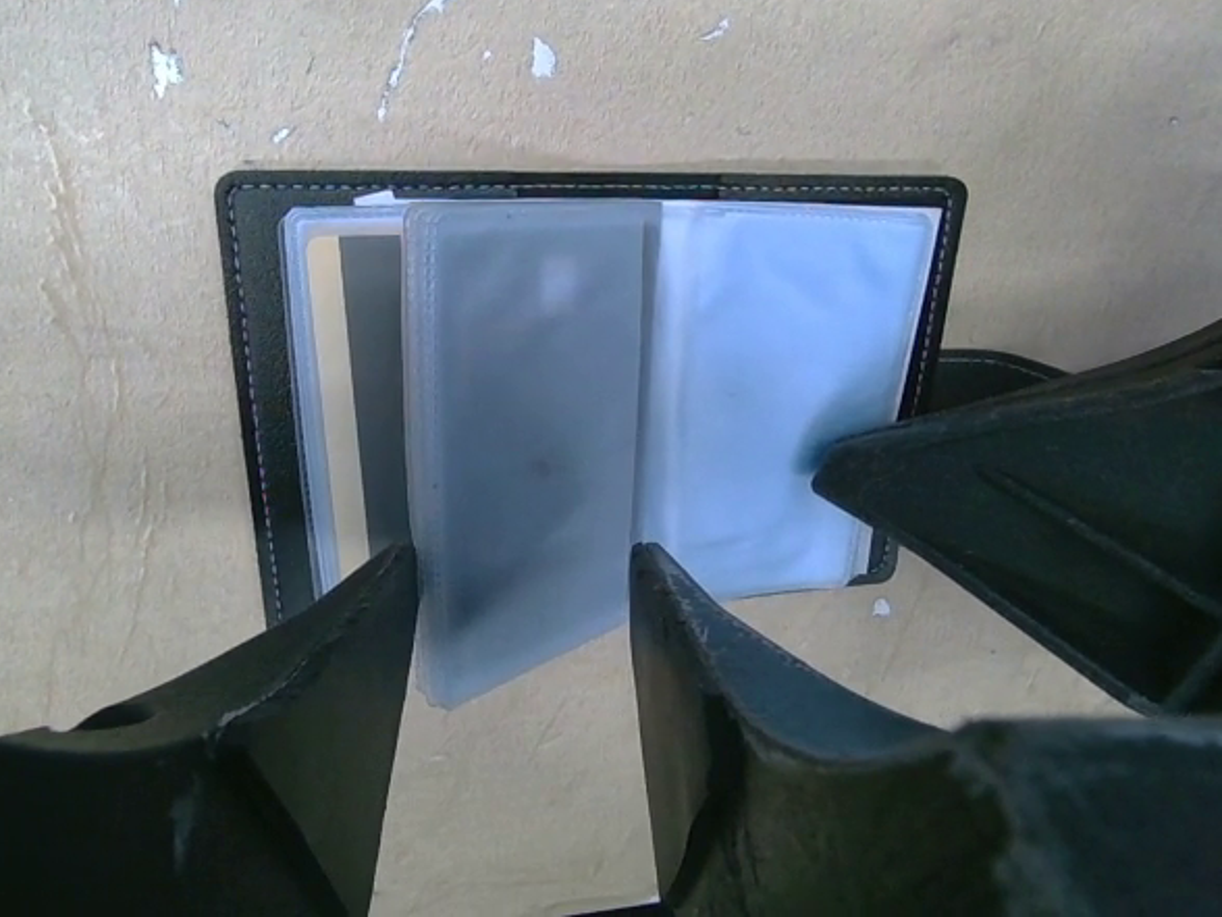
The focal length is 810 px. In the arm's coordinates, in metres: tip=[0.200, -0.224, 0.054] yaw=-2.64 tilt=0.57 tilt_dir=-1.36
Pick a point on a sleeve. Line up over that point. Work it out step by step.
Sleeve: at (526, 398)
Where the gripper would land: (516, 540)
Error right in the image ≈ 0.003 m
Error up in the image ≈ 0.028 m
Image right, in the arm's axes = (cos(yaw), sin(yaw)) = (cos(-2.64), sin(-2.64)) = (-0.877, -0.481)
Image up, in the arm's axes = (-sin(yaw), cos(yaw)) = (0.481, -0.877)
Move = error right × image right + error up × image up = 0.003 × (-0.877, -0.481) + 0.028 × (0.481, -0.877) = (0.011, -0.026) m
Target = tip + move = (0.200, -0.224) + (0.011, -0.026) = (0.211, -0.250) m
Distance to move = √(0.011² + (-0.026)²) = 0.028 m
Lined up before the move (within 0.02 m)? 0.028 ≥ 0.02, so no
